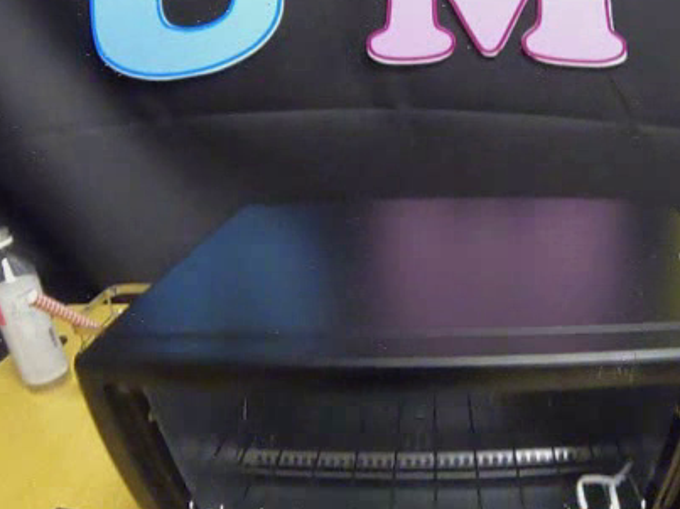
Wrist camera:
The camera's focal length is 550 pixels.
How much farther into the scene does point <402, 162> lie than point <399, 273>, in mm?
475 millimetres.

Point <355, 304> further away than point <321, 243>? (Y/N)
N.

Tell me how far into the scene the black toaster oven seen at <468, 292> sits, measured from the camera. Use mm.
234 millimetres.

